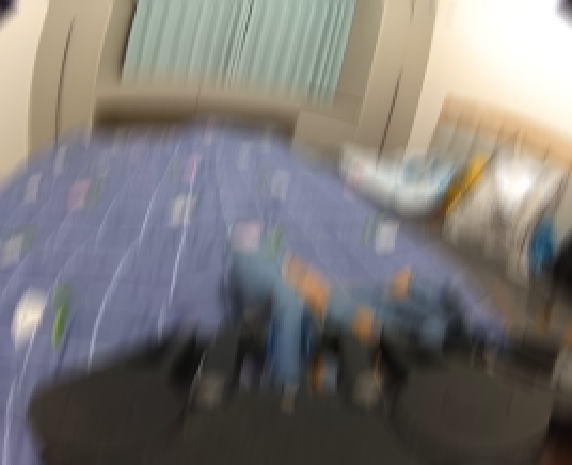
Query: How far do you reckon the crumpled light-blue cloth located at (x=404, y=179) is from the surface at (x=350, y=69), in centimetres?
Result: about 139.0 centimetres
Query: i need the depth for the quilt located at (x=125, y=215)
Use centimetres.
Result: about 35.7 centimetres
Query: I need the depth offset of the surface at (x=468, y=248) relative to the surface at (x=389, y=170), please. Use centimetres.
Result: about -45.2 centimetres
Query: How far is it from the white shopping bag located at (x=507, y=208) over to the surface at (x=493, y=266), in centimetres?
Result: about 16.2 centimetres
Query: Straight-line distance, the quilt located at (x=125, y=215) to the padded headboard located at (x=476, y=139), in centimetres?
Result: about 164.4 centimetres
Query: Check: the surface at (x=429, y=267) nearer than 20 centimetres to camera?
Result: no
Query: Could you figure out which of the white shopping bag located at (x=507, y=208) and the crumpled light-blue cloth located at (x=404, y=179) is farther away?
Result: the crumpled light-blue cloth
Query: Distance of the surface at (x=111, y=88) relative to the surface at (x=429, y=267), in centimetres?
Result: about 178.2 centimetres
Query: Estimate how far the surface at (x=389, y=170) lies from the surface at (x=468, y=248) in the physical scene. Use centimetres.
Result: about 56.6 centimetres
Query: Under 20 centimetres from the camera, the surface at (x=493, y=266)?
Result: no
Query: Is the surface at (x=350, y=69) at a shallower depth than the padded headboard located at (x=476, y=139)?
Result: no
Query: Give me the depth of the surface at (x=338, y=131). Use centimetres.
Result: about 177.0 centimetres
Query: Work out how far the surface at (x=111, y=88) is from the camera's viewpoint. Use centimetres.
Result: about 111.8 centimetres
